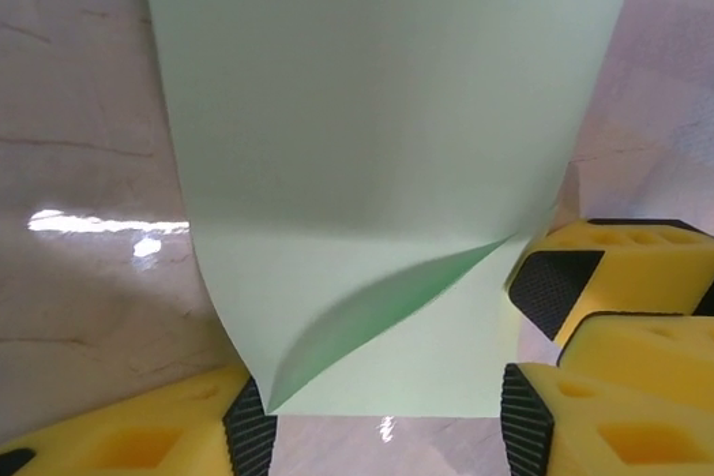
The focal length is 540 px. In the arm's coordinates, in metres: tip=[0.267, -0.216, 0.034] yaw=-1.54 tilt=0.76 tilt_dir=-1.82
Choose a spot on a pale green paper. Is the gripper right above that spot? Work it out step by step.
Pale green paper: at (383, 29)
Where the gripper would land: (332, 336)
Error right in the image ≈ 0.014 m
Error up in the image ≈ 0.056 m
Image right, in the arm's axes = (cos(yaw), sin(yaw)) = (cos(-1.54), sin(-1.54)) = (0.031, -1.000)
Image up, in the arm's axes = (-sin(yaw), cos(yaw)) = (1.000, 0.031)
Move = error right · image right + error up · image up = 0.014 · (0.031, -1.000) + 0.056 · (1.000, 0.031) = (0.056, -0.012) m
Target = tip + move = (0.267, -0.216) + (0.056, -0.012) = (0.323, -0.228) m
Length of the move = √(0.056² + (-0.012)²) = 0.057 m
Lined up (within 0.02 m)? 0.057 ≥ 0.02, so no
